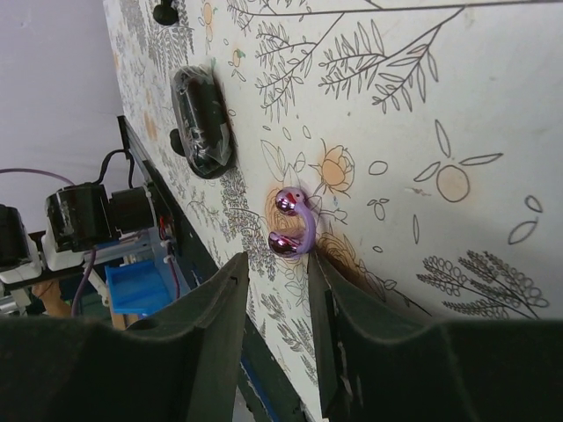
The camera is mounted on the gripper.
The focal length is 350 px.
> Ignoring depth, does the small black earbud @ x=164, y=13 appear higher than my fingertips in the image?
yes
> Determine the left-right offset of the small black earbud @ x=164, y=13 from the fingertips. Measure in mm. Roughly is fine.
left 80
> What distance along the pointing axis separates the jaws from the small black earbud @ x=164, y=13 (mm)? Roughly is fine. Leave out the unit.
175
